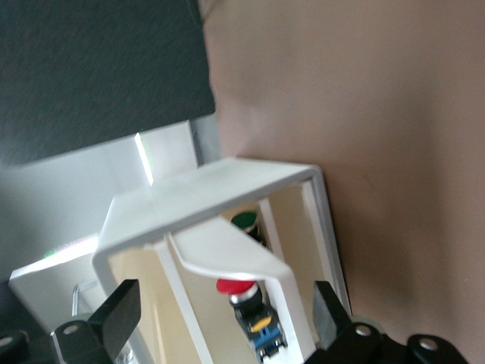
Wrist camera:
Along where the gripper points, the separation between its tips and the green cap near 244,221 is 25.4 cm.
